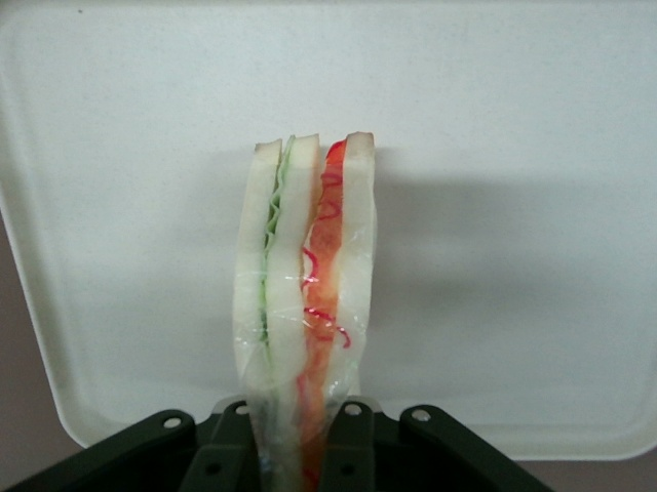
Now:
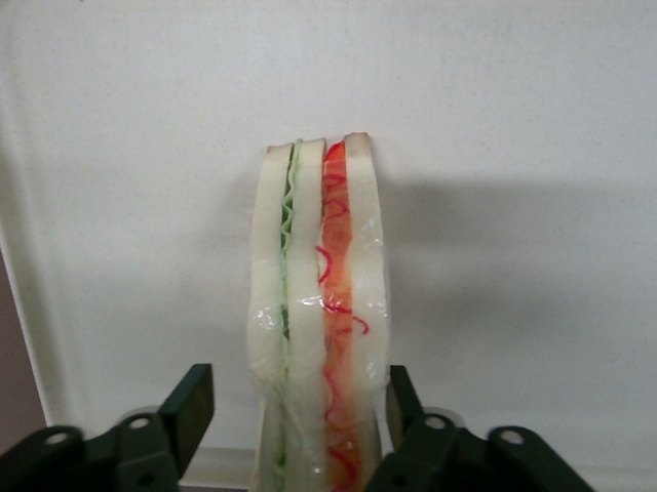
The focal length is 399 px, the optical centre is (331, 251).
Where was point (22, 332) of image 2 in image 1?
[29, 321]
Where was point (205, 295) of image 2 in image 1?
[201, 280]
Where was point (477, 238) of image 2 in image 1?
[447, 220]
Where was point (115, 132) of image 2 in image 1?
[114, 132]
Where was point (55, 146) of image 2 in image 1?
[58, 146]
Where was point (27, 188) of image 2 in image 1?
[32, 185]
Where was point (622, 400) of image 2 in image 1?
[581, 362]
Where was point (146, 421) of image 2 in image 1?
on the gripper
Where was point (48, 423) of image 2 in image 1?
[57, 407]
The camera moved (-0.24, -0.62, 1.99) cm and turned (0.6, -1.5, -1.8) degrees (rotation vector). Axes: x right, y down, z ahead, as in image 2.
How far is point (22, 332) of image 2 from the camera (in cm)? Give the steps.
In image 1: (29, 321)
Lens distortion: small
With the camera's turn undone = (29, 321) rotated by (-0.6, 1.5, 1.8) degrees = (43, 315)
Shift in x = 43 - 22 = 21 px
Pixels from centre = 43 - 331 = -288 px
Depth = (focal length × move right - pixels from centre × move ahead) / shift = (399 × (-0.24) - (-288) × 1.99) / 21 = (-95.76 - (-573.12)) / 21 = 477.36 / 21 = 22.7 cm
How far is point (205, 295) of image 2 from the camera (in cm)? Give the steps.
In image 1: (201, 280)
Lens distortion: small
With the camera's turn undone = (201, 280) rotated by (-0.6, 1.5, 1.8) degrees = (211, 280)
Shift in y = 280 - 295 = -15 px
Pixels from centre = 280 - 251 = 29 px
Depth = (focal length × move down - pixels from centre × move ahead) / shift = (399 × (-0.62) - 29 × 1.99) / (-15) = (-247.38 - 57.71) / (-15) = -305.09 / (-15) = 20.3 cm
